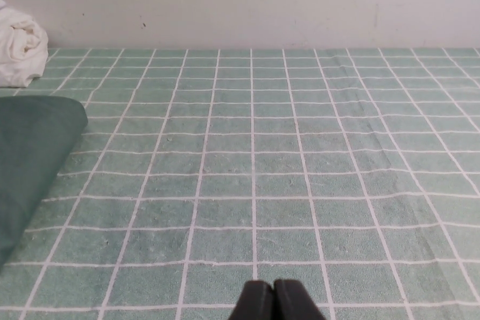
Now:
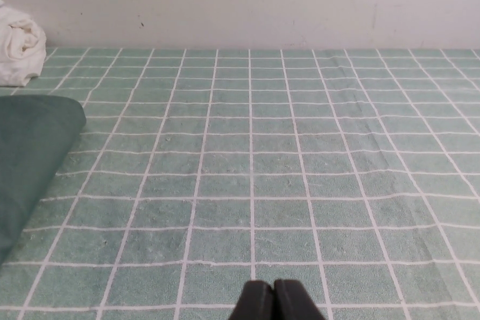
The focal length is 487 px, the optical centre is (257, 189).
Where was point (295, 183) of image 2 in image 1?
[297, 183]
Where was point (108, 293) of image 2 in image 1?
[110, 293]
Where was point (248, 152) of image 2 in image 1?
[250, 151]
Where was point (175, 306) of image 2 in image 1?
[176, 306]
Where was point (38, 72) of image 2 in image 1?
[40, 73]
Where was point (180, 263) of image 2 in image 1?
[182, 263]
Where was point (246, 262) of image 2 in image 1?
[248, 261]
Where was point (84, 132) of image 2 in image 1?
[86, 133]
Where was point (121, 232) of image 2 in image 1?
[123, 232]
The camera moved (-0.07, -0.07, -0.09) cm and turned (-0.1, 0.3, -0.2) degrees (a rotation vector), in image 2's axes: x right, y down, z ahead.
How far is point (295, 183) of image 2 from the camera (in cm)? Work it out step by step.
Same point in image 1: (297, 183)
Lens distortion: small
Without the rotation = (297, 183) rotated by (0.1, -0.3, 0.2) degrees = (294, 182)
Disparity in x = 294 - 295 = -1 px, too small to triangulate
Depth by eye ≈ 43.9 cm
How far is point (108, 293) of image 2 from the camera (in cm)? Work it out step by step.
Same point in image 1: (110, 293)
Lens distortion: small
Without the rotation = (110, 293) rotated by (0.1, -0.3, 0.2) degrees = (107, 292)
Disparity in x = 107 - 108 = -1 px, too small to triangulate
Depth by eye ≈ 32.3 cm
